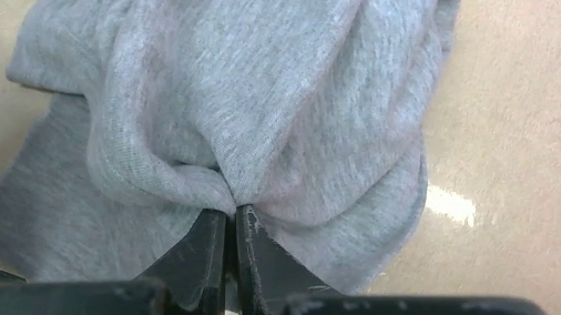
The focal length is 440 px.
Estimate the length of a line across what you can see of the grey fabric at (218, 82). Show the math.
Physical size ≈ 20.3 cm
Edge pixels: (8, 73), (432, 92)
Size in pixels = √((432 - 8)² + (92 - 73)²) = 424 px
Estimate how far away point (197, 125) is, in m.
0.15
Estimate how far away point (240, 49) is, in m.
0.16
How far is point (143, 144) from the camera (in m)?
0.14
